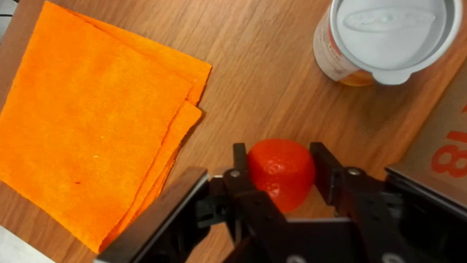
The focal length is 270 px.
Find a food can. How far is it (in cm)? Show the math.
Position in the image: (390, 40)
Edges: (313, 43), (451, 43)
Span in pixels = 451 - 313 = 138 px
True span ≈ 7.9 cm
Distance from the camera = focal length × true span / span in pixels = 270 × 7.9 / 138 = 15.5 cm
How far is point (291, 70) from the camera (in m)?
0.207
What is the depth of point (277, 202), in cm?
15.6
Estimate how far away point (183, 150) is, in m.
0.217
